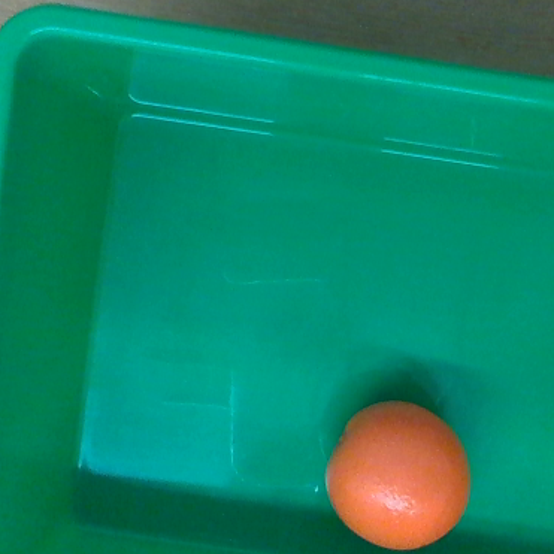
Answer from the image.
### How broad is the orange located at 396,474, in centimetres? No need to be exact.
7 cm

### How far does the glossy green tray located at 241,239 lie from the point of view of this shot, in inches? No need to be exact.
19 in

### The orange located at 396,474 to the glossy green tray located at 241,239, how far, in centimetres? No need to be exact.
14 cm

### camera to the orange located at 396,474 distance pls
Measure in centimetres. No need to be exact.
43 cm

